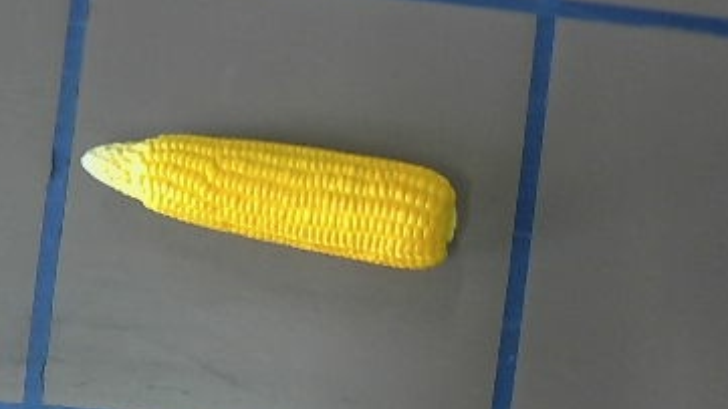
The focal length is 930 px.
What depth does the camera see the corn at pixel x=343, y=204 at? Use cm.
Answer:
43.4 cm
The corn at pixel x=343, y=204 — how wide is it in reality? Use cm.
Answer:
4.6 cm
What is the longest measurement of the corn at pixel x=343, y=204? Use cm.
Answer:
18.1 cm
